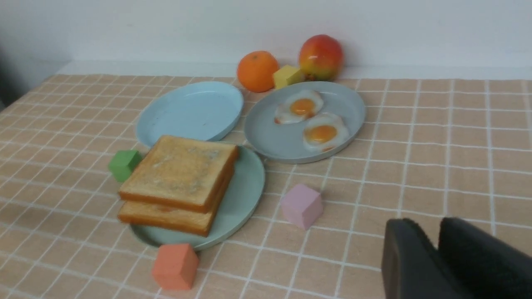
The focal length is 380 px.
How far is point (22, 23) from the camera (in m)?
0.91
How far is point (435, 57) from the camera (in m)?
0.62
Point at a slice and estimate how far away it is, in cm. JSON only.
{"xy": [174, 180], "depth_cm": 47.5}
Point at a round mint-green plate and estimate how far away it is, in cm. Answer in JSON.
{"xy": [246, 185], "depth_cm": 51.5}
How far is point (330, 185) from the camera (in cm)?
48.7
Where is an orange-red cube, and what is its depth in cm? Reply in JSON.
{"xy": [174, 269], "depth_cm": 40.3}
